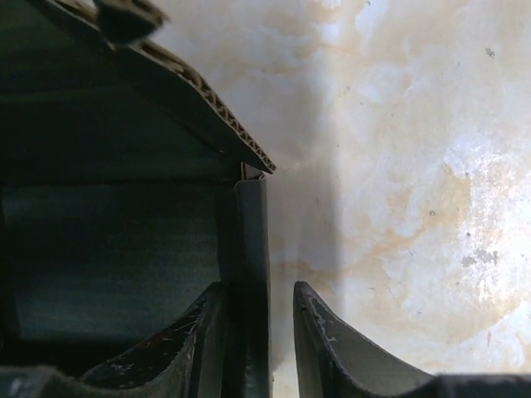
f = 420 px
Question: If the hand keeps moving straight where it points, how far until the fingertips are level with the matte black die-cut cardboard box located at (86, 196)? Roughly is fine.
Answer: About 35 millimetres.

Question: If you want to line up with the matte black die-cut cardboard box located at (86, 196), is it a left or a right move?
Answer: Left.

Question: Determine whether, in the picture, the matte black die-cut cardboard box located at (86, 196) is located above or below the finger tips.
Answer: Above.

